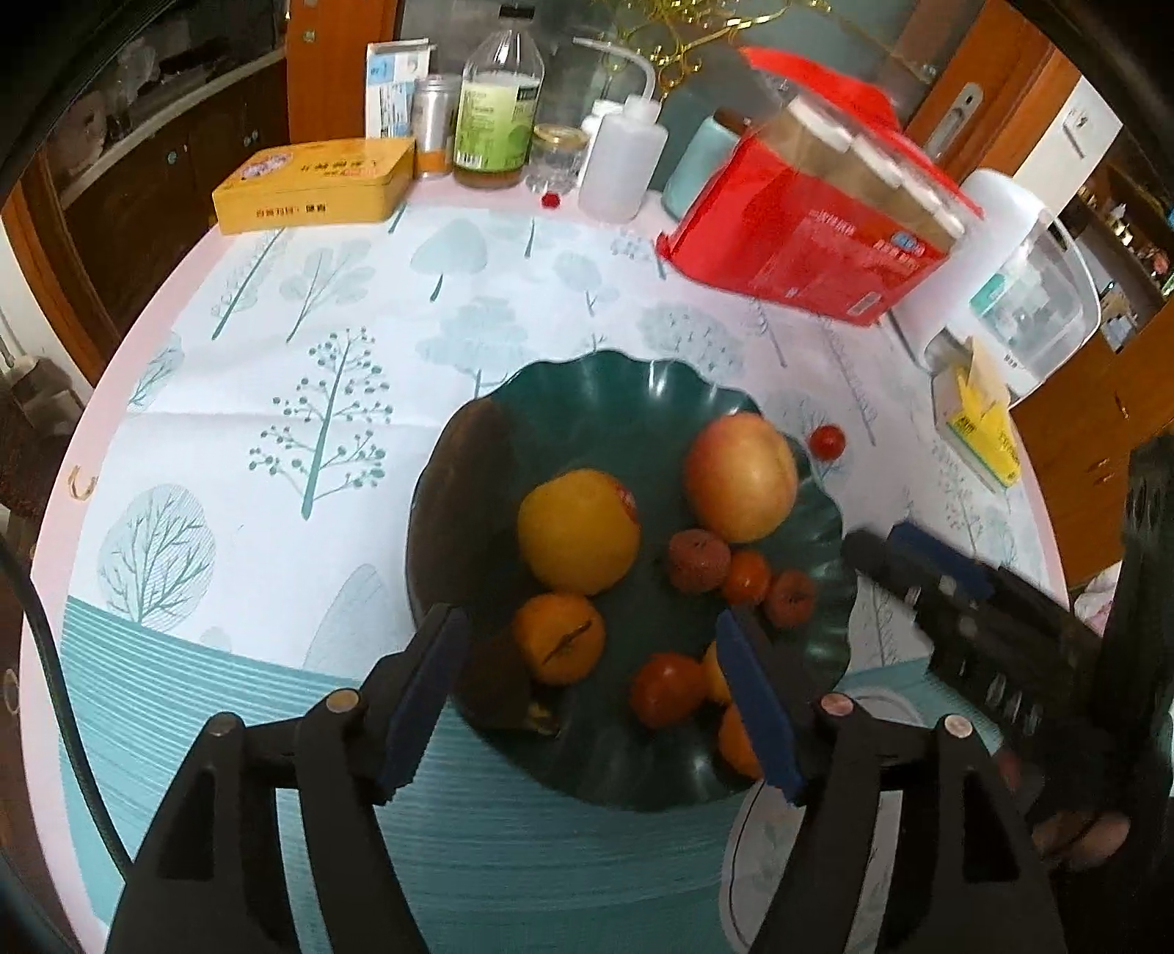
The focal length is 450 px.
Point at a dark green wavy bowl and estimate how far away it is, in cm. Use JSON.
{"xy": [629, 419], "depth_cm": 25.5}
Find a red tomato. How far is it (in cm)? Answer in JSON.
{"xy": [666, 693], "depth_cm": 17.5}
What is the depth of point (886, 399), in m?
0.37
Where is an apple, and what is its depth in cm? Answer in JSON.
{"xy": [739, 465], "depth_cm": 19.7}
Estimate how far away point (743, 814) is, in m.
0.18
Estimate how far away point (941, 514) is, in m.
0.32
